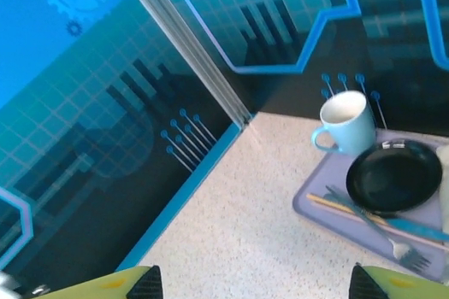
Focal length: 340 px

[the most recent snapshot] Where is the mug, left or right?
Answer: right
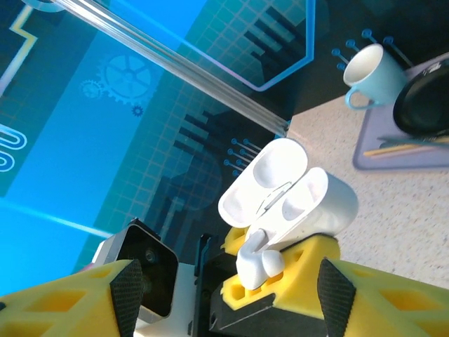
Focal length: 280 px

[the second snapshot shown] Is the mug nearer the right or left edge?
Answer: right
